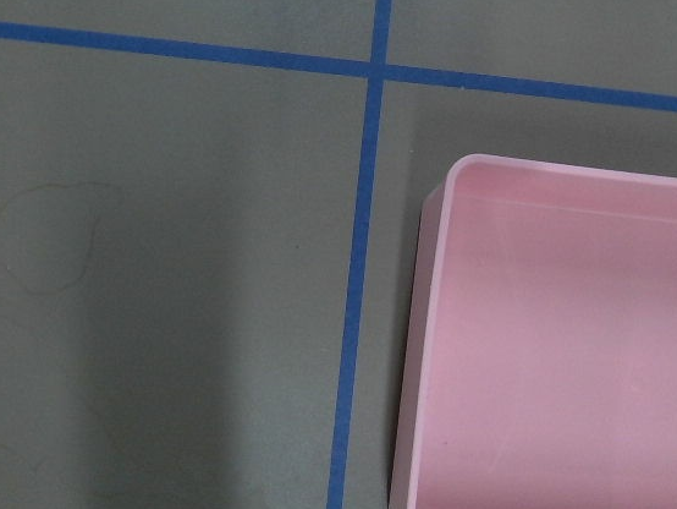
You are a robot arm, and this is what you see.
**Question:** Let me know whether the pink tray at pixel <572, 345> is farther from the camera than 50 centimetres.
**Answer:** Nope.

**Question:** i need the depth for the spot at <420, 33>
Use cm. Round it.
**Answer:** 36 centimetres.

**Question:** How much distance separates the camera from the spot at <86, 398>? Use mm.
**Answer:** 364 millimetres.

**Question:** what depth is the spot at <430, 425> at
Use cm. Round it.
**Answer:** 37 centimetres.

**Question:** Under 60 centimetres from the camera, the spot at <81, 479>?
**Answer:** Yep.

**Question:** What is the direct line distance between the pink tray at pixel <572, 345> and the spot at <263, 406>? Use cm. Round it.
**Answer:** 21 centimetres.

